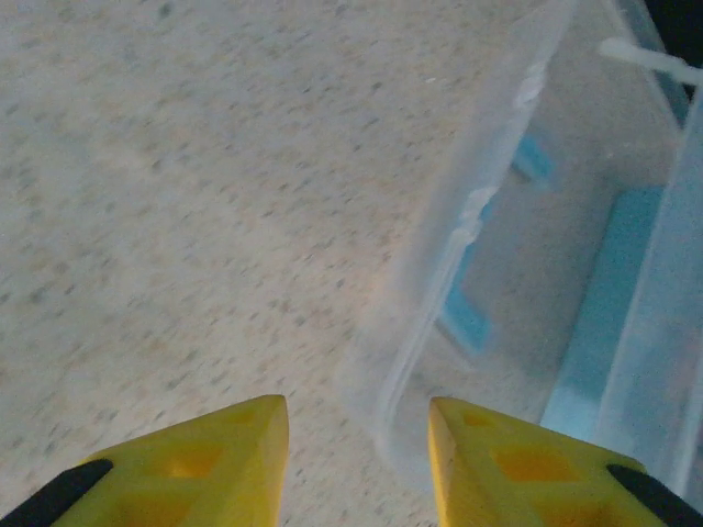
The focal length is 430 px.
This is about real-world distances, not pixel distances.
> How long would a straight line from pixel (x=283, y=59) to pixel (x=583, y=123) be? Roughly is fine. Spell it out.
two hundred thirty-two millimetres
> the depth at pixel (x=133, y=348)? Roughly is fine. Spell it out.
one hundred fifty millimetres
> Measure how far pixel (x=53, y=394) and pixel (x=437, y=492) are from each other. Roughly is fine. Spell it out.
one hundred twenty-six millimetres
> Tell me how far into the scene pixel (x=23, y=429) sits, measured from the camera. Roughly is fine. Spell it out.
one hundred thirty-four millimetres
